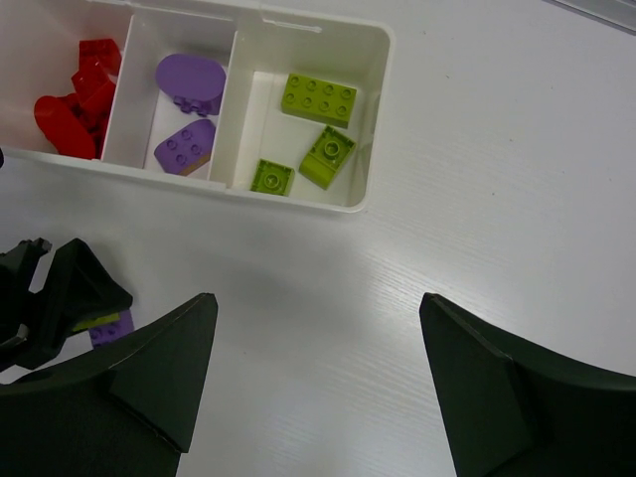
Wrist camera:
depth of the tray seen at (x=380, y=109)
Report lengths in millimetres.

279 mm

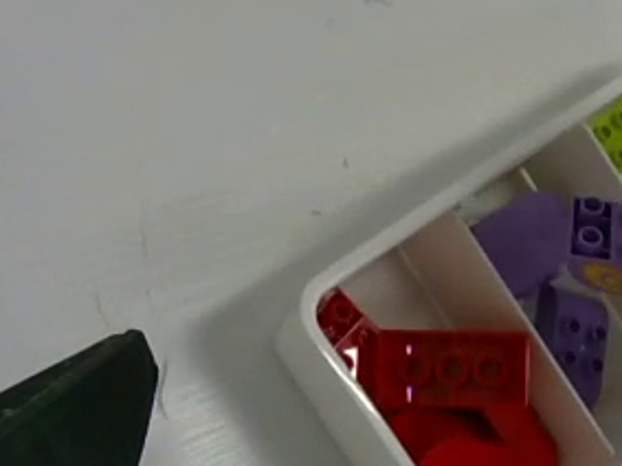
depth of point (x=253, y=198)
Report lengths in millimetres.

405 mm

